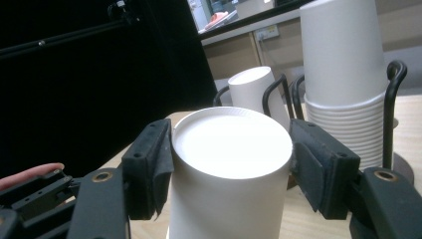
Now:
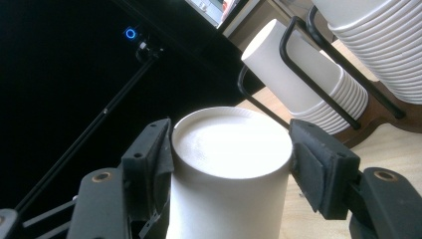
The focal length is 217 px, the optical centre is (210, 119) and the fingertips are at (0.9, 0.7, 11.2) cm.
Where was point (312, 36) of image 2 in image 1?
[292, 98]
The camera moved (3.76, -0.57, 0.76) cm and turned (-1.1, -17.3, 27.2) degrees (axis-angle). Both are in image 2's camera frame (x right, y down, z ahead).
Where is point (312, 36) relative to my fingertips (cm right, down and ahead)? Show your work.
Same point in image 1: (292, 98)
Lens distortion: small
With the camera's turn undone = (292, 98) rotated by (1.1, 17.3, -27.2) degrees = (352, 31)
Parallax in x = 352 − 312 = 40 px
Pixels from centre = 352 − 210 = 142 px
Depth = (focal length × move right − pixels from centre × move ahead) / parallax = (217 × 3.76 − 142 × 0.76) / 40 = (815.92 − 107.92) / 40 = 708 / 40 = 17.7 cm
Right of the camera = (x − centre x) × depth / focal length = (312 − 210) × 17.7 / 217 = 8.3 cm
Down from the camera = (y − centre y) × depth / focal length = (36 − 119) × 17.7 / 217 = -6.8 cm
From the fingertips = (right, down, depth) − fingertips = (8.3, -6.8, 17.7) − (0.9, 0.7, 11.2) = (7.4, -7.5, 6.5) cm
If I closed now, would that point be between the fingertips? no
